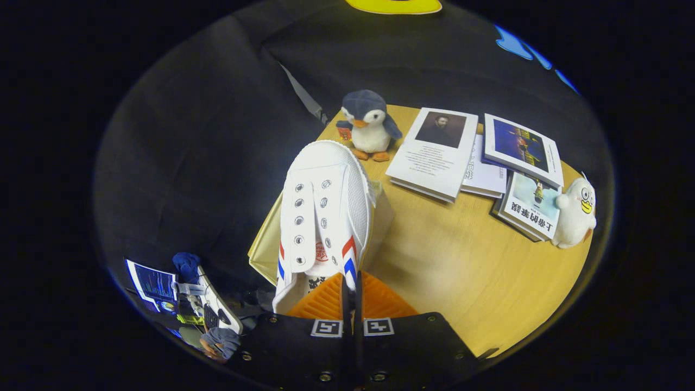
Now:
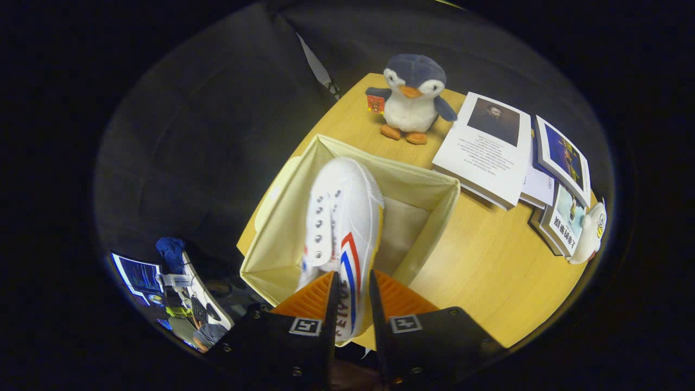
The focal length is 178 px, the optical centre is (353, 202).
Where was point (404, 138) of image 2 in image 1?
[371, 157]
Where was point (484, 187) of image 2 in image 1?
[429, 187]
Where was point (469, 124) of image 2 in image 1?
[416, 137]
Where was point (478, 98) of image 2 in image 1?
[428, 111]
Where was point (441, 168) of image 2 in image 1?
[394, 177]
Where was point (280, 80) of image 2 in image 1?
[275, 114]
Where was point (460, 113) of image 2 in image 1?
[411, 129]
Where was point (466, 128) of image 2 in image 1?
[414, 141]
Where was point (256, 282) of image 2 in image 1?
[258, 267]
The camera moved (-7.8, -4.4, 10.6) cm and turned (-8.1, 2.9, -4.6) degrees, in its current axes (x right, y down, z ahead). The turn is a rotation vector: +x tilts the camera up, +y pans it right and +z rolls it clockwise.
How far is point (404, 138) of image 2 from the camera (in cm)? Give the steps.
Match in image 1: (371, 157)
Lens distortion: too large to triangulate
Depth by eye ≈ 38.9 cm
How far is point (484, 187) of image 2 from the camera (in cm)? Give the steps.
Match in image 1: (429, 187)
Lens distortion: too large to triangulate
Depth by eye ≈ 22.9 cm
